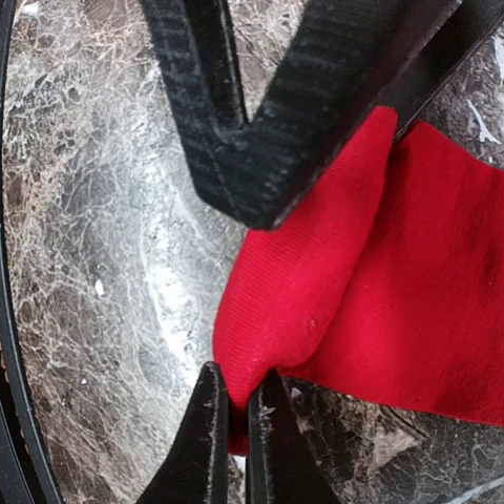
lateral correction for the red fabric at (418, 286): right
